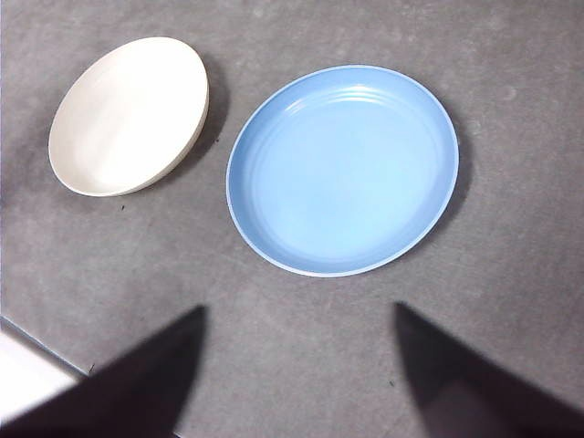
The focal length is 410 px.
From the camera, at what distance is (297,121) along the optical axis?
39.8 cm

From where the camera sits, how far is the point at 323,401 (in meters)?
0.31

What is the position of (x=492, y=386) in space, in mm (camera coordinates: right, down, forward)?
(36, 31, 77)

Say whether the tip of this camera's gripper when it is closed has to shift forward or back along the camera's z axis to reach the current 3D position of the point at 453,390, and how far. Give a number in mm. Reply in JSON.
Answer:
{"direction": "back", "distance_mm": 37}

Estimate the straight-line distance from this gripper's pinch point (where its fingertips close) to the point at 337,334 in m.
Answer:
0.21

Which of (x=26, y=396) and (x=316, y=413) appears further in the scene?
(x=26, y=396)

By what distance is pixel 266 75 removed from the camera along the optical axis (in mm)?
442

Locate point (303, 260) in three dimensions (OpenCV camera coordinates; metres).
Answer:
(0.003, 0.036, 0.341)

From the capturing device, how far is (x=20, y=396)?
380 mm

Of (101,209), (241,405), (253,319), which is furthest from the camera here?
(101,209)

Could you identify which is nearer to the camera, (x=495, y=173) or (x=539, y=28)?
(x=495, y=173)

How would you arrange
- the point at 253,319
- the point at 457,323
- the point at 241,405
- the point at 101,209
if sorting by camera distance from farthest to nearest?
the point at 101,209 > the point at 253,319 > the point at 241,405 > the point at 457,323

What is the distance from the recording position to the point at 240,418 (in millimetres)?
321

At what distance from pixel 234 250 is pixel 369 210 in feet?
0.42

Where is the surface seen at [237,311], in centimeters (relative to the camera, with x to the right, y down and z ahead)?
(-5.3, 8.1, 35.4)

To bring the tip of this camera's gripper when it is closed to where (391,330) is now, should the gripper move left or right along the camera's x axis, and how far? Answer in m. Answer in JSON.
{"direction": "right", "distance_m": 0.069}

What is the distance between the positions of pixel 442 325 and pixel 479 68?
231 millimetres

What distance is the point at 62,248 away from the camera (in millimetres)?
436

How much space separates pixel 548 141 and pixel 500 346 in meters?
0.17

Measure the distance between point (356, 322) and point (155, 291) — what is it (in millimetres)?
189

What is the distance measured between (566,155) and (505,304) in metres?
0.13

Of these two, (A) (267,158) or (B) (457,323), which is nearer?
(B) (457,323)

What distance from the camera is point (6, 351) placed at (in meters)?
0.40

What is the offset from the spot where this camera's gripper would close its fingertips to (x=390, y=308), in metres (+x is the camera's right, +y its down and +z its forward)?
(0.069, 0.041, 0.196)

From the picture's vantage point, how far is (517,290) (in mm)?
297

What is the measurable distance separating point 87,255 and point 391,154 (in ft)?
1.04

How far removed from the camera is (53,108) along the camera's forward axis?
52.6cm
